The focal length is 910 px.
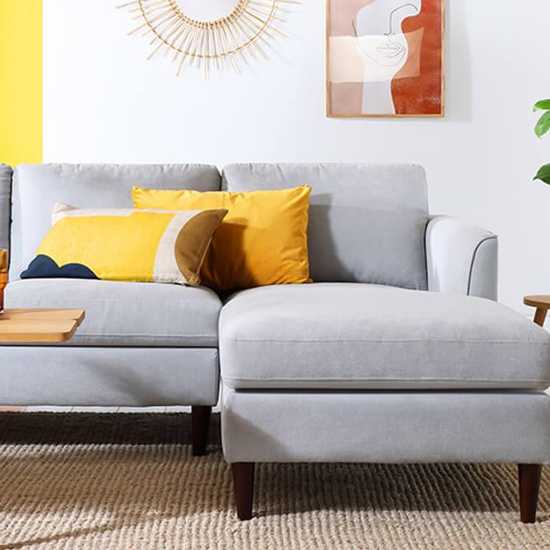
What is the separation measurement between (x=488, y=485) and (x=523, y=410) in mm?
363

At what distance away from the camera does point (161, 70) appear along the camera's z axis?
398 cm

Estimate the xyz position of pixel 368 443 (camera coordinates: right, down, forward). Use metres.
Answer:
(0.20, 0.36, 1.96)

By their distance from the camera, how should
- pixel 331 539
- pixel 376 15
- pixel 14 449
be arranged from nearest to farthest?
1. pixel 331 539
2. pixel 14 449
3. pixel 376 15

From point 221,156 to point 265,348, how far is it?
219cm

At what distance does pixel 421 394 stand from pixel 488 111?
92.7 inches

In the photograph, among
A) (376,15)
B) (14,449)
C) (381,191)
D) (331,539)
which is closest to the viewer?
(331,539)

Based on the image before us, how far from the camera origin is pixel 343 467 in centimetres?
238

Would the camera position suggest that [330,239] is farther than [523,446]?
Yes

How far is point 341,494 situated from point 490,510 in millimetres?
343

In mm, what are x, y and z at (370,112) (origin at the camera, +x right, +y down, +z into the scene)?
(420, -716, 3978)

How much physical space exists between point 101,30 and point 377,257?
1.84 meters

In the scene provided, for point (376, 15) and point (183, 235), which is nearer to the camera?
point (183, 235)

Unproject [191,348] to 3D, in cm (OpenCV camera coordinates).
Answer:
(-22, 19, 236)

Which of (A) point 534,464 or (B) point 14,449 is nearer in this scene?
(A) point 534,464

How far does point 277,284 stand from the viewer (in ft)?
8.92

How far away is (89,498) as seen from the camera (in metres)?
2.11

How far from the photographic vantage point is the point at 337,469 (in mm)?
2360

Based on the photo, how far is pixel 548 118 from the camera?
9.56ft

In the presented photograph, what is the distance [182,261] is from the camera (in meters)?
2.58

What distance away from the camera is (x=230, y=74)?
3981mm

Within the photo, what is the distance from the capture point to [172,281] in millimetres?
2574

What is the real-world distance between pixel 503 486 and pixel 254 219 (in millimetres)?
1072
